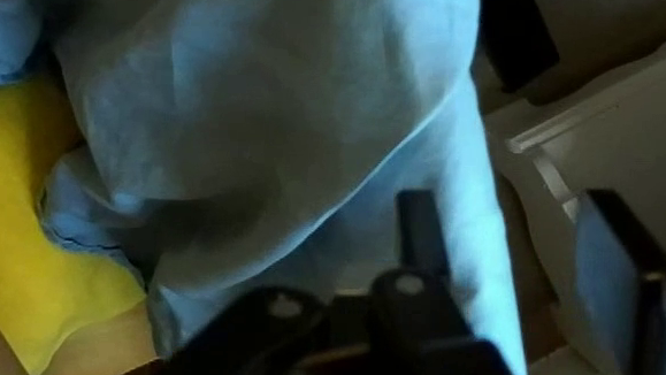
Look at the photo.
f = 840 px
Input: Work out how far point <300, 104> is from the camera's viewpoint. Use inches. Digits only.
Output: 8.3
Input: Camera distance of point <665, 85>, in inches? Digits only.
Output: 37.8
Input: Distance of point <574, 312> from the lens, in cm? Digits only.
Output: 103.1
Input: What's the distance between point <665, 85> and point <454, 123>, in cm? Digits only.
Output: 85.9
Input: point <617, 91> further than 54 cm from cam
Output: Yes
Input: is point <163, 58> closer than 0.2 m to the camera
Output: No
